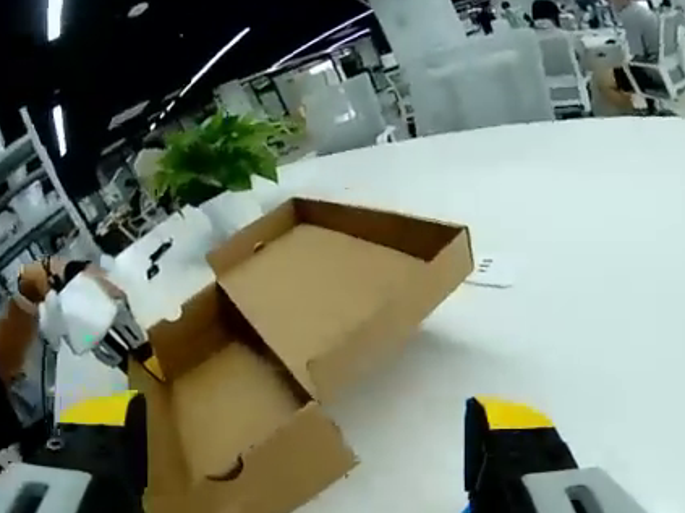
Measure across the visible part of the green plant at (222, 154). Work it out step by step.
True size ≈ 20.6 cm
Edge pixels: (213, 196), (231, 115)
Apparent size = sqrt((231 - 213)^2 + (196 - 115)^2) = 83 px
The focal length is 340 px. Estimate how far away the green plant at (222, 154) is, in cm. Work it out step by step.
Depth = focal length * true size / apparent size = 340 * 20.6 / 83 = 84.4 cm
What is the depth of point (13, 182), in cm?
275.0
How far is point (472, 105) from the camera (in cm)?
83.9
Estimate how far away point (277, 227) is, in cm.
47.9
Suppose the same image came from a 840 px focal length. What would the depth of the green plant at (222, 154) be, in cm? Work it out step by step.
Depth = focal length * true size / apparent size = 840 * 20.6 / 83 = 208.5 cm
